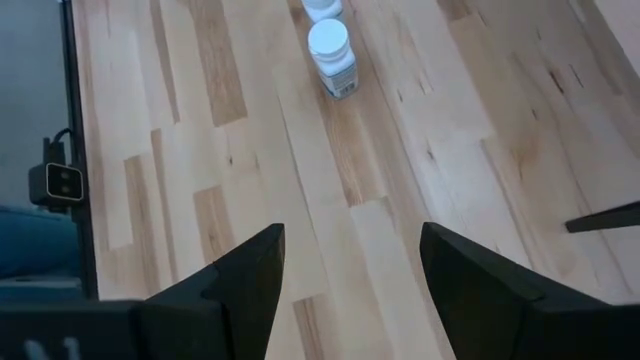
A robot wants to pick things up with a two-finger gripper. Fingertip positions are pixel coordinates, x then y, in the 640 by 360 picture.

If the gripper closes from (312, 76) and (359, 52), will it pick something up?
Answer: Yes

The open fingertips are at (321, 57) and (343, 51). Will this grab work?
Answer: No

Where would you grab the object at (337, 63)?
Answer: [[305, 66], [361, 49]]

